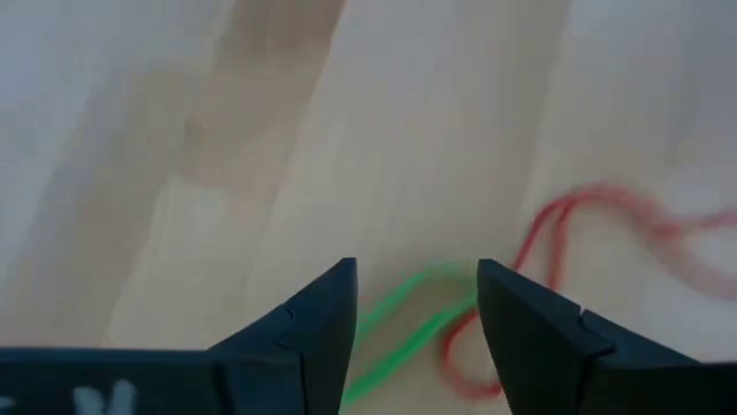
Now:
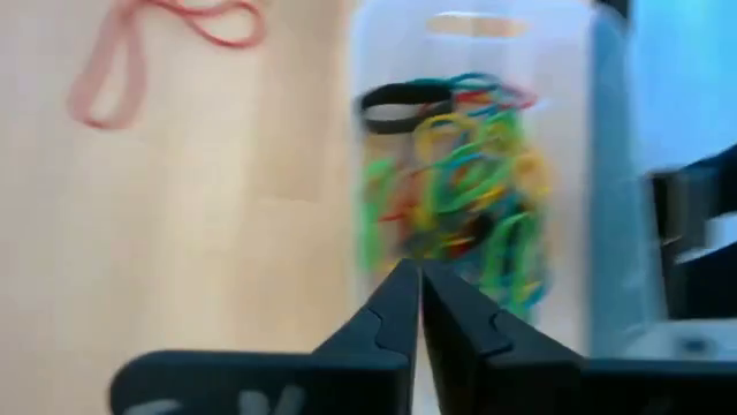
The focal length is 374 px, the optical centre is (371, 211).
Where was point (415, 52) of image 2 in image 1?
out of view
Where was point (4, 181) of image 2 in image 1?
out of view
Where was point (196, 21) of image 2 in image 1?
[669, 245]
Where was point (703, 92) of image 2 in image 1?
out of view
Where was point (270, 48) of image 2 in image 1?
out of view
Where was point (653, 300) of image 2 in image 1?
out of view
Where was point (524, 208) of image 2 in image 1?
out of view
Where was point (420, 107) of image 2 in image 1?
out of view
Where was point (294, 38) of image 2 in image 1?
out of view
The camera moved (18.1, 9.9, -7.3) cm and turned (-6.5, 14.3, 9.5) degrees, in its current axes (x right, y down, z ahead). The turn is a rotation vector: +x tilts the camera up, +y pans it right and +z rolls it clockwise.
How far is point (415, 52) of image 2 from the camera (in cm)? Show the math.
In image 1: out of view, so can't triangulate
Estimated depth: about 25.1 cm
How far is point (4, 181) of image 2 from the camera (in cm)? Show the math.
In image 1: out of view, so can't triangulate
Estimated depth: about 20.5 cm
